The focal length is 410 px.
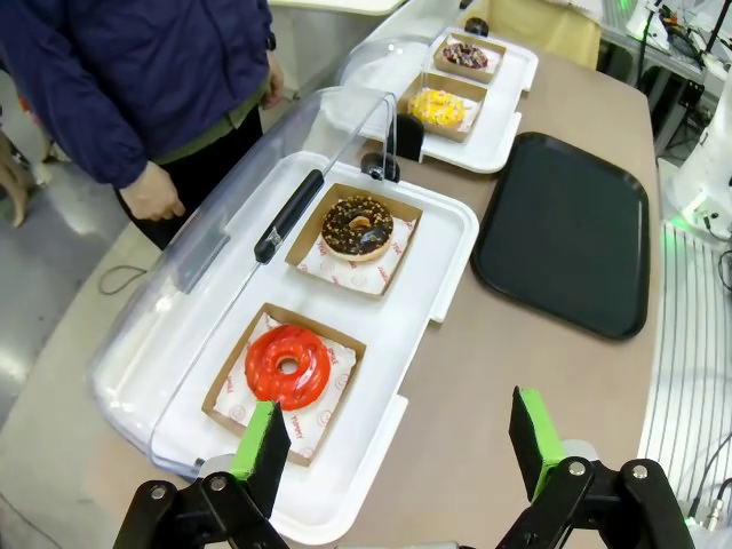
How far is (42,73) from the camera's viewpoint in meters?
0.381

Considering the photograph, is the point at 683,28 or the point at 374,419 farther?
the point at 683,28

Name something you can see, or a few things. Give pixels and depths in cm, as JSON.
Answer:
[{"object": "chocolate donut", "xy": [357, 224], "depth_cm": 54.0}, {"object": "tray", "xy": [563, 232], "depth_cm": 55.8}]

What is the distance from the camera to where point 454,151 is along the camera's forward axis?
628 mm

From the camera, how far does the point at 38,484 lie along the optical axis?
1.118 m

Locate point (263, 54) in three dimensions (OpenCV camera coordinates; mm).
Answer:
(-189, -419, 675)

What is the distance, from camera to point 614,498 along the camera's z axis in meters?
0.081

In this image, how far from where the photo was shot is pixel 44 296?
1.548 metres

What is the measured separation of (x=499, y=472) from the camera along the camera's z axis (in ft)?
1.296

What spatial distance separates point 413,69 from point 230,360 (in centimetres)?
44.0

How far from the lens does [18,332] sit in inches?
57.09

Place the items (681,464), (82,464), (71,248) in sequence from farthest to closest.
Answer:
(71,248), (82,464), (681,464)

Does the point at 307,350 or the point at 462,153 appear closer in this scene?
the point at 307,350

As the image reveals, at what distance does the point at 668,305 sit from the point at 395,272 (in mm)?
565

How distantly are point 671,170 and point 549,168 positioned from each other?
20.09 inches

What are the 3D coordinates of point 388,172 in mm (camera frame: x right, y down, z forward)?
(30, -146, 544)

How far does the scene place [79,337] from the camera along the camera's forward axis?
1.449 metres

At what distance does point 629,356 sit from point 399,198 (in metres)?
0.382
